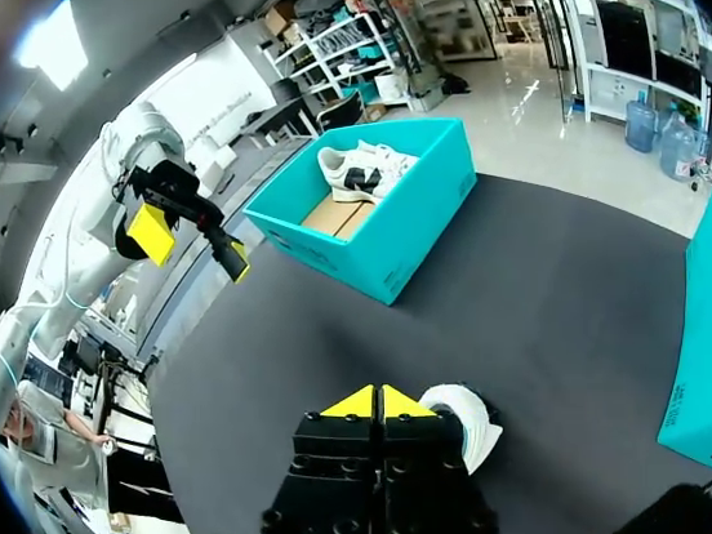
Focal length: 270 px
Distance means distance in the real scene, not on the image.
Between the spot at [226, 480] and the spot at [542, 102], the distance is 3338 mm.
From the camera's viewpoint, the closer of the spot at [542, 102] and the spot at [194, 279] is the spot at [194, 279].
distance from the spot at [506, 454] to the spot at [194, 279] is roughly 1155 mm
Judging by eye, the spot at [506, 454] is 202 mm from the camera.
In camera coordinates, the spot at [542, 373] has a depth of 234 mm.
